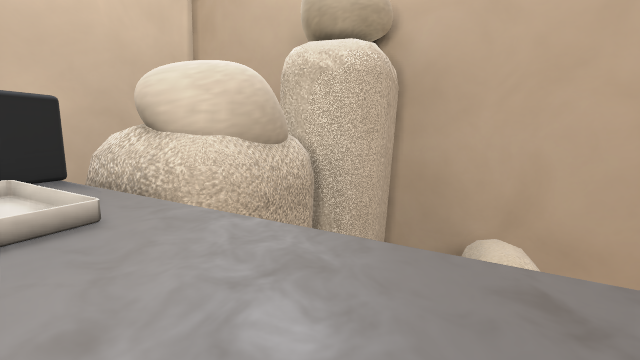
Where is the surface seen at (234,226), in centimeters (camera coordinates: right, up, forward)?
(-11.1, -6.0, 35.9)

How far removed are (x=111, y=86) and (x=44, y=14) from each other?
303 millimetres

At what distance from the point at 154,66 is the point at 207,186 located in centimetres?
121.2

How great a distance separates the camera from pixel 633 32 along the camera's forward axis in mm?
925

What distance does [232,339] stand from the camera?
16.9 cm

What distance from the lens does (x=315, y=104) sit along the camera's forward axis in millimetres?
988

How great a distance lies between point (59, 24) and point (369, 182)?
4.304ft

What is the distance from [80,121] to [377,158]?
121.9cm

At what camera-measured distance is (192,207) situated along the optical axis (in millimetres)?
432

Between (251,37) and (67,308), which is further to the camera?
(251,37)

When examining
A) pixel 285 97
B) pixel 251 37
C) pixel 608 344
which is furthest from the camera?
pixel 251 37

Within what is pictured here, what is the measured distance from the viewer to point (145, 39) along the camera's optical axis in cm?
135.5

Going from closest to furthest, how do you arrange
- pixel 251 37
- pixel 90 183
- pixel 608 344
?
pixel 608 344 → pixel 90 183 → pixel 251 37

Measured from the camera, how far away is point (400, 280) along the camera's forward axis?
247 mm

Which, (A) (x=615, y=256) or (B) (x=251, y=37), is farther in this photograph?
(B) (x=251, y=37)

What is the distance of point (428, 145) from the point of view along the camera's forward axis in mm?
1215

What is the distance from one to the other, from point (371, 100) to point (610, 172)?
90.6cm

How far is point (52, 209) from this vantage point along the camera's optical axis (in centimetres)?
30.3

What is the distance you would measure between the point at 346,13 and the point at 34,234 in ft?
3.482

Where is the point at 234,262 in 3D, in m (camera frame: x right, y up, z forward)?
(-0.082, -0.079, 0.265)

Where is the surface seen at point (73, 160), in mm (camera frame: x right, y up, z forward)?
(-1012, 80, 1137)

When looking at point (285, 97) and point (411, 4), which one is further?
point (411, 4)

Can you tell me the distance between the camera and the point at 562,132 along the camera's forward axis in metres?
1.034
